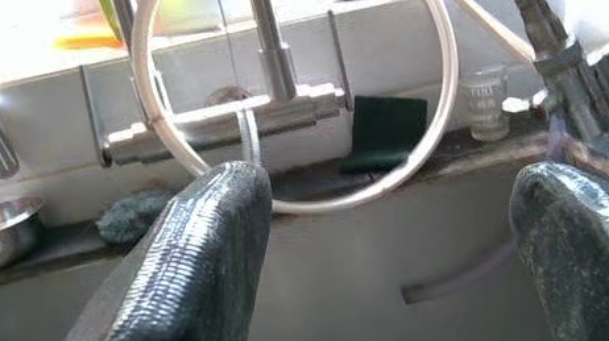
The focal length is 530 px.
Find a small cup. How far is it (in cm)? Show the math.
Pixel: (484, 86)
Edge pixels: (482, 70), (495, 140)
Apparent size = √((495 − 482)² + (140 − 70)²) = 71 px
Actual size ≈ 6.1 cm
Distance from the camera = focal length × actual size ÷ apparent size = 530 × 6.1 ÷ 71 = 45.5 cm
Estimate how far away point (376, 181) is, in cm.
40.7
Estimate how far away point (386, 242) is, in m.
0.422
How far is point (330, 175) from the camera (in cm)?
43.2
